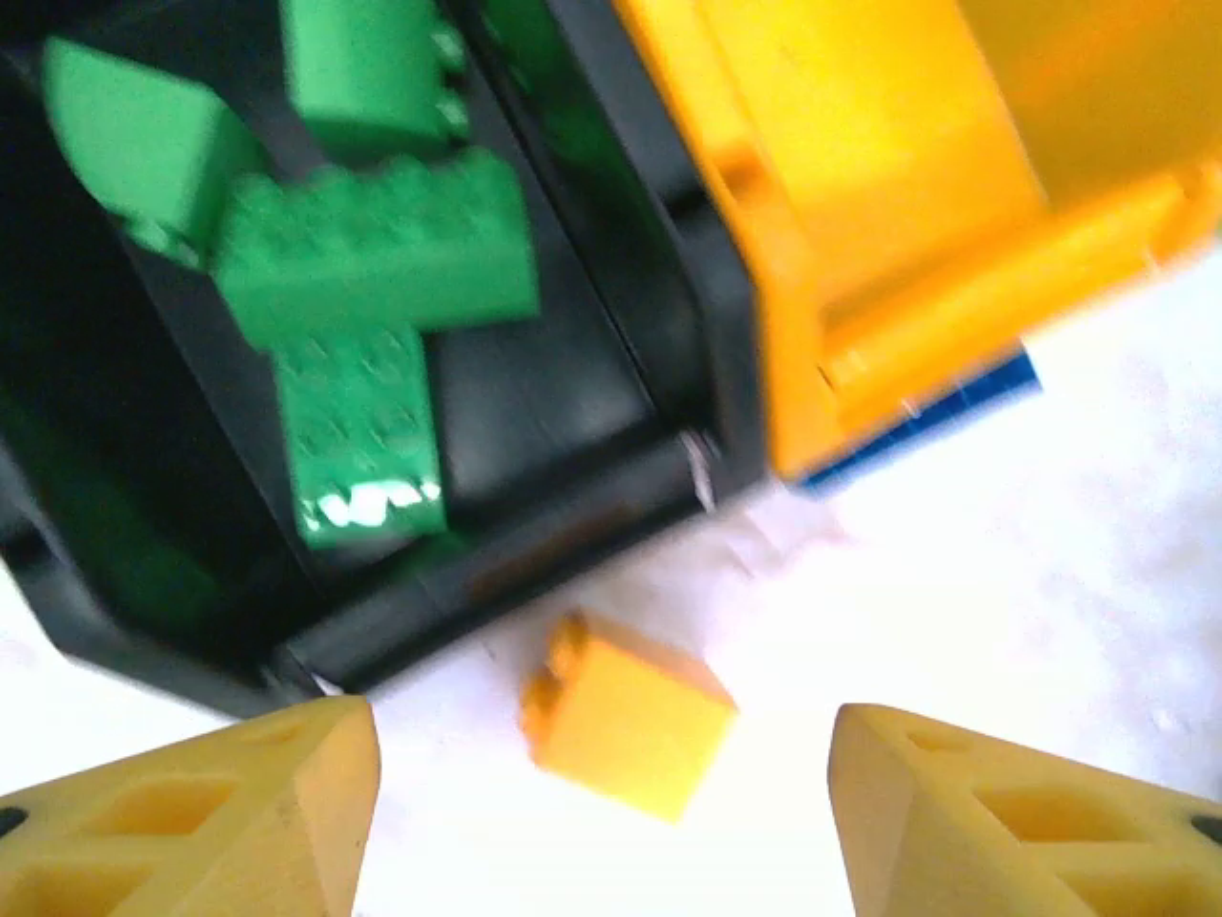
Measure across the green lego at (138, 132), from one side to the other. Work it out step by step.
Actual size ≈ 2.8 cm
Opposite edges: (99, 199), (171, 77)
Size in pixels = √((171 − 99)² + (199 − 77)²) = 142 px
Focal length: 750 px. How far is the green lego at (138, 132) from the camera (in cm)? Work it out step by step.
Distance from the camera = focal length × actual size / size in pixels = 750 × 2.8 / 142 = 14.8 cm
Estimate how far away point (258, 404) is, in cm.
18.5
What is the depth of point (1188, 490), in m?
0.214
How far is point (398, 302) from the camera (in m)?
0.161
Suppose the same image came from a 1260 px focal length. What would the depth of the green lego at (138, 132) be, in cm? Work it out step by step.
Distance from the camera = focal length × actual size / size in pixels = 1260 × 2.8 / 142 = 24.8 cm
